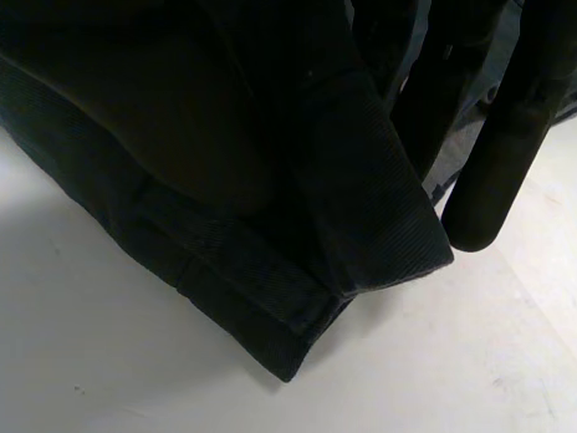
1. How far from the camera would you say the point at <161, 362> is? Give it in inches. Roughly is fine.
That's 5 in.
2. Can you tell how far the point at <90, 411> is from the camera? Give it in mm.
Somewhere near 112 mm.
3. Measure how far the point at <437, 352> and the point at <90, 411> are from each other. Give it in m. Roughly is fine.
Best guess: 0.11 m.
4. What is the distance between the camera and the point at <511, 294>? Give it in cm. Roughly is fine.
Somewhere near 20 cm.
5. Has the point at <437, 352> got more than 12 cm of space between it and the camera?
Yes.
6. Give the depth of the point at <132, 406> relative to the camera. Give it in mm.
Looks like 117 mm.
